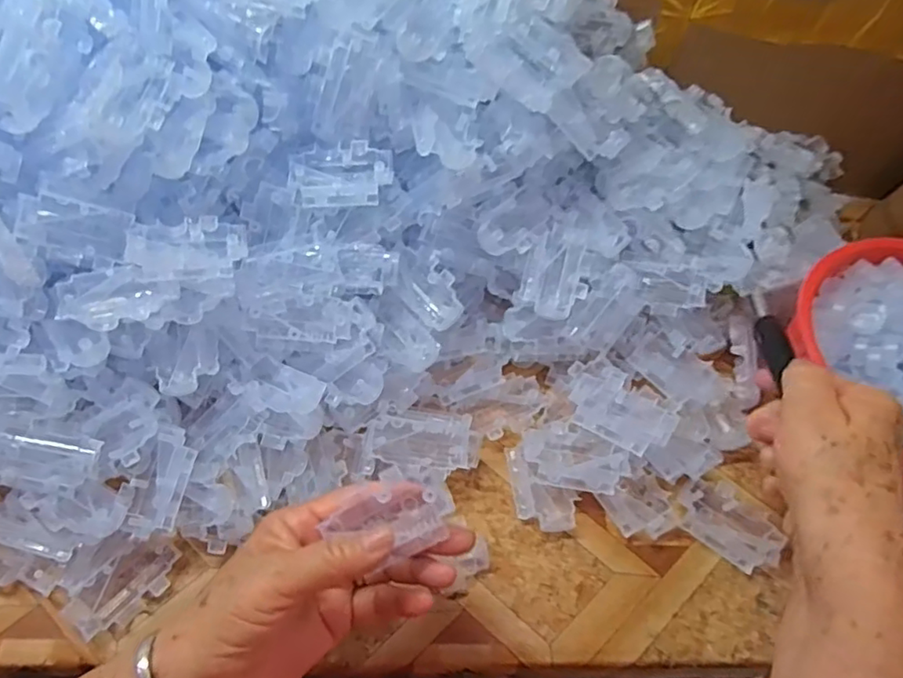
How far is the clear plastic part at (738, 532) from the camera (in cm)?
40.5
